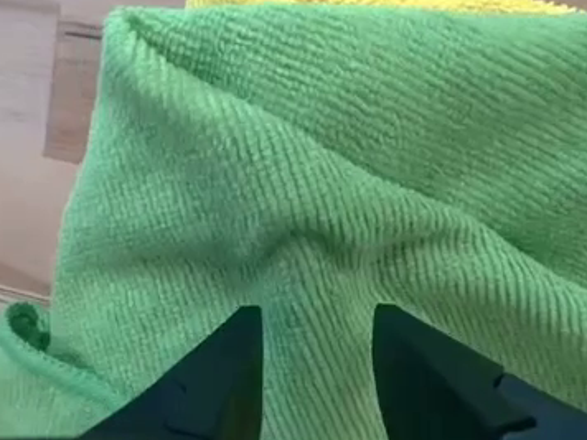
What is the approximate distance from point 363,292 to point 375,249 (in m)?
0.010

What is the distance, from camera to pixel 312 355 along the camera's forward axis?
11.7 cm

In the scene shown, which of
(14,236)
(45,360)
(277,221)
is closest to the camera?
(277,221)

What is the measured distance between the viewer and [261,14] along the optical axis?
0.112 meters

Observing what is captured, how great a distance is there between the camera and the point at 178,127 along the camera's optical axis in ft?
0.362

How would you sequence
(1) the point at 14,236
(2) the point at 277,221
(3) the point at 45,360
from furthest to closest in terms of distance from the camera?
(1) the point at 14,236
(3) the point at 45,360
(2) the point at 277,221

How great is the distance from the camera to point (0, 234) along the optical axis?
0.539 ft

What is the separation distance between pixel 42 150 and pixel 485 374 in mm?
138

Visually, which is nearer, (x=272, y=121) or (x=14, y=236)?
(x=272, y=121)

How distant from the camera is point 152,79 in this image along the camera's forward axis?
0.110 meters

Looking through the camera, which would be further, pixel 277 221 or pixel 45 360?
pixel 45 360

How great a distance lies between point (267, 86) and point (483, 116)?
4.7cm

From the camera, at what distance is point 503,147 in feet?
0.393

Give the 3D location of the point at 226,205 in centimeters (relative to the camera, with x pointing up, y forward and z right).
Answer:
(0.3, 11.1, -1.4)

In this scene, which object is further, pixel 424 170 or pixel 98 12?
pixel 98 12

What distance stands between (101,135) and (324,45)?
53 mm

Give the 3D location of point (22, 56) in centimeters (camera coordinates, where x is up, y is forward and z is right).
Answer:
(4.7, 15.2, -7.8)

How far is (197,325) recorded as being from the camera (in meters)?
0.123

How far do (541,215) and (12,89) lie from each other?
5.76 inches

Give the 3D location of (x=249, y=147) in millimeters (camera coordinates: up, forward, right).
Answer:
(14, 107, -9)

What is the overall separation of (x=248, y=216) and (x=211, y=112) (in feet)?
0.073

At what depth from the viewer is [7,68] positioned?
6.01 inches

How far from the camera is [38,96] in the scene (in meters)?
0.154
